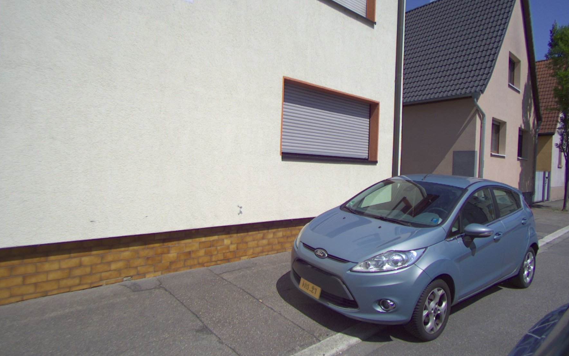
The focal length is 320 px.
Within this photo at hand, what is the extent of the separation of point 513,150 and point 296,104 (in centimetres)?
1221

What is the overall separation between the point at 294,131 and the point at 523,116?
1358 centimetres

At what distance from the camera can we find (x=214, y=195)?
14.8ft

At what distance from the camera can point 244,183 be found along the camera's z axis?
4815 mm

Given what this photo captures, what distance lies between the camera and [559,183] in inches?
807

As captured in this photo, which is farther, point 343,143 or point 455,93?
point 455,93

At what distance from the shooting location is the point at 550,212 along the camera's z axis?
1295 cm

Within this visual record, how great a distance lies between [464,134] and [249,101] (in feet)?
30.4

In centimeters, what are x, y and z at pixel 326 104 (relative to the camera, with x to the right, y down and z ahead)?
(80, -134, 611)

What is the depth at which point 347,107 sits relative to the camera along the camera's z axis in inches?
257

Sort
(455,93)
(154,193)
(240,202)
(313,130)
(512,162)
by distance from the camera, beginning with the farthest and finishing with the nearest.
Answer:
(512,162) → (455,93) → (313,130) → (240,202) → (154,193)

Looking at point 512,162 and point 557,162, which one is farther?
point 557,162

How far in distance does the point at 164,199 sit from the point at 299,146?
8.45ft

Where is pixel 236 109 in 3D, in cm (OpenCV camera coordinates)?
(-71, -96, 467)

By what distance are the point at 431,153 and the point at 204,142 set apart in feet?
33.0

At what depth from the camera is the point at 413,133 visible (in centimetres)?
1252

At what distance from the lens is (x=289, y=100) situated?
217 inches

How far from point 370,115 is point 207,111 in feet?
13.0

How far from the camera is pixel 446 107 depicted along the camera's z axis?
11.6 metres

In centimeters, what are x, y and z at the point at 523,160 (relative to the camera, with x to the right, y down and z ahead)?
(1064, -76, 1451)

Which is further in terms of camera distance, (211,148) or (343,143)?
(343,143)

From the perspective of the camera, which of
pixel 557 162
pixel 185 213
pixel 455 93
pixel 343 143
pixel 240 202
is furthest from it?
pixel 557 162

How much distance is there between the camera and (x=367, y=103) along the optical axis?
6929mm
